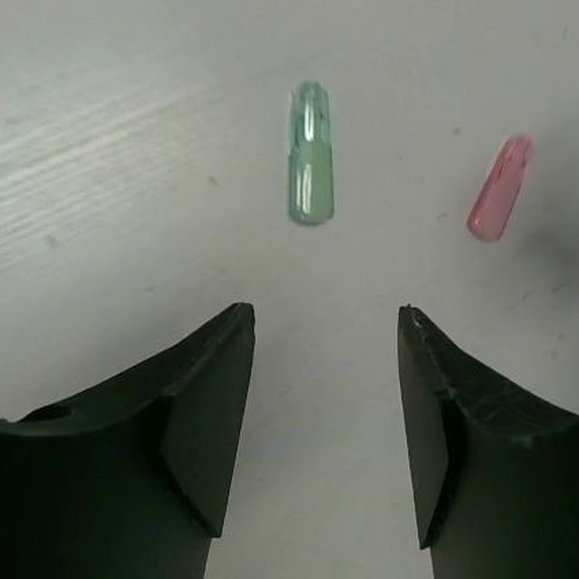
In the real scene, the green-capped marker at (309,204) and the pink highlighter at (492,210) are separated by 5.7 in, point to point.
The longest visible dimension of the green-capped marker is 3.6 in.
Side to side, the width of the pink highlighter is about 1.1 in.
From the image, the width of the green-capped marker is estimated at 1.0 in.
